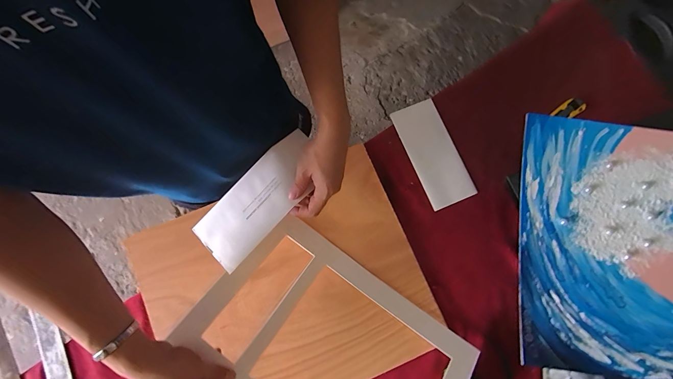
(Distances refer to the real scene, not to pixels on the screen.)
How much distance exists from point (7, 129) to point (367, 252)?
1.595ft

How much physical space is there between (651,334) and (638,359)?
0.158ft

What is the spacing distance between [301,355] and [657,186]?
67.1 centimetres

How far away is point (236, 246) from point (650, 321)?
25.50 inches

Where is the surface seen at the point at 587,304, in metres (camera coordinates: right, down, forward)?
(0.391, 0.179, 0.478)

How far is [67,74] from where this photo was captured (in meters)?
0.219

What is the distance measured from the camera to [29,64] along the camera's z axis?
20.0cm

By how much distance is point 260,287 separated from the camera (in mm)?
556

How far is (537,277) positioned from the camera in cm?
48.3

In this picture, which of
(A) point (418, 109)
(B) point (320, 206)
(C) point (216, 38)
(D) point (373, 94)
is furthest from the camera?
(D) point (373, 94)

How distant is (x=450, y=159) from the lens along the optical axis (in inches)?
24.25

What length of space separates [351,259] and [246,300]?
0.201 metres

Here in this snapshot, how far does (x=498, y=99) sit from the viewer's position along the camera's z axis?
77.7cm

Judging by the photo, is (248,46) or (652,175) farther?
(652,175)

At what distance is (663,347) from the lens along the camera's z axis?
0.466 metres

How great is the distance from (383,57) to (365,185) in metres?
1.086

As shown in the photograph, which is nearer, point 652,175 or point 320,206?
point 320,206

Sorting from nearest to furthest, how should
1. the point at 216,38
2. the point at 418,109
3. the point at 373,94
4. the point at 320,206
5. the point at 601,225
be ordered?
the point at 216,38
the point at 320,206
the point at 601,225
the point at 418,109
the point at 373,94

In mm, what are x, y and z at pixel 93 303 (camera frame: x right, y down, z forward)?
(-284, 133, 359)

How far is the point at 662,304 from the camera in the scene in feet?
1.577

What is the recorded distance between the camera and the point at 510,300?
1.847ft

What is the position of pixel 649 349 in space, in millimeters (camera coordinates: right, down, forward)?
(474, 242, 465)

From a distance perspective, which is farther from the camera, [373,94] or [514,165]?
[373,94]
